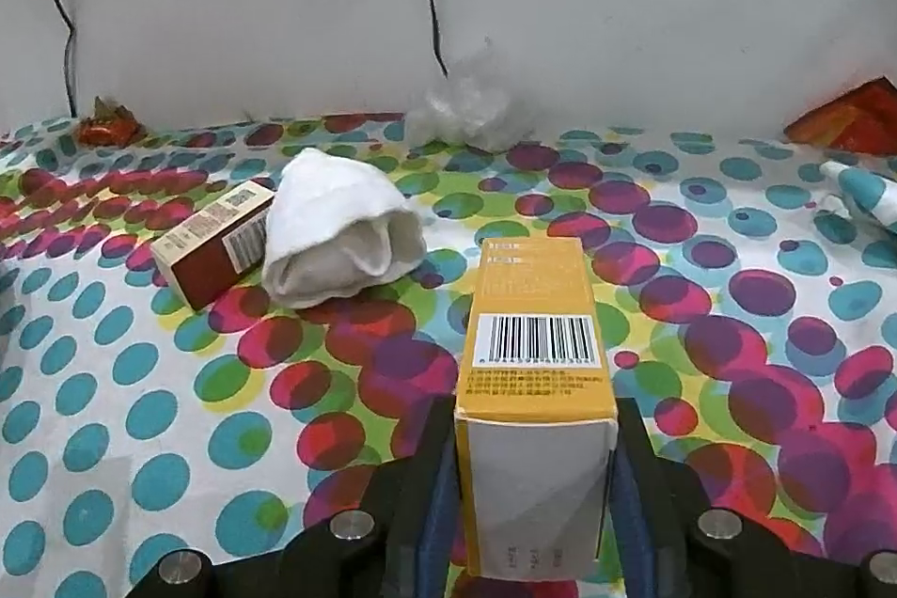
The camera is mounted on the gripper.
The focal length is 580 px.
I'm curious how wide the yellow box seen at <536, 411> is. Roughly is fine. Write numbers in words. three centimetres
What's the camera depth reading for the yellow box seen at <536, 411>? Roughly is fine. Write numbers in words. ten centimetres
